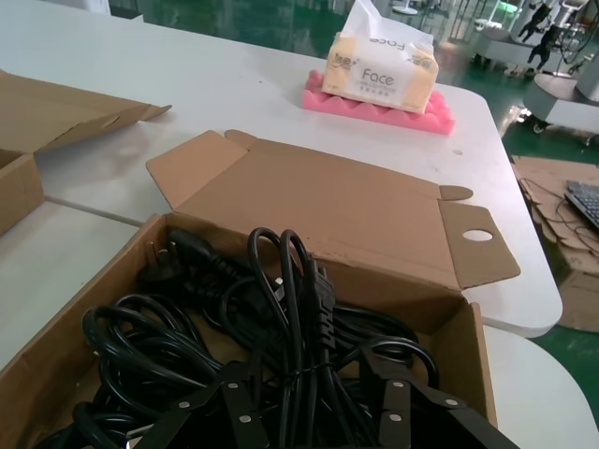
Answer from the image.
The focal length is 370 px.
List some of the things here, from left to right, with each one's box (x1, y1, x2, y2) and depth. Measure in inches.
brown cardboard box: [0, 70, 170, 236]; 17.5 in
brown cardboard box: [0, 131, 519, 448]; 11.9 in
pink foam pad: [302, 70, 455, 135]; 21.4 in
tissue pack: [322, 0, 438, 113]; 19.8 in
brown cardboard box: [514, 157, 599, 331]; 39.9 in

